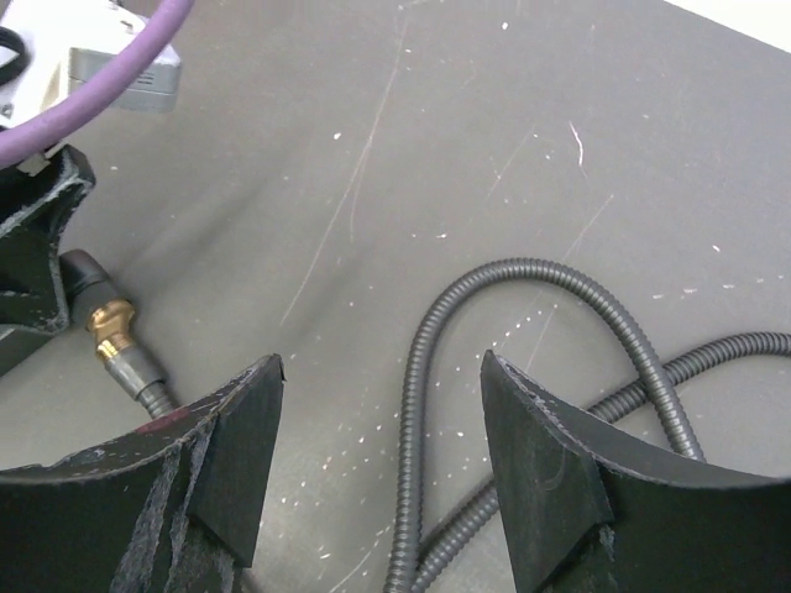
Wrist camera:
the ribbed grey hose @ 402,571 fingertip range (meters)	0.134
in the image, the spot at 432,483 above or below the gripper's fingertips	below
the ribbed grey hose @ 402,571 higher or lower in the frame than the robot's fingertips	lower
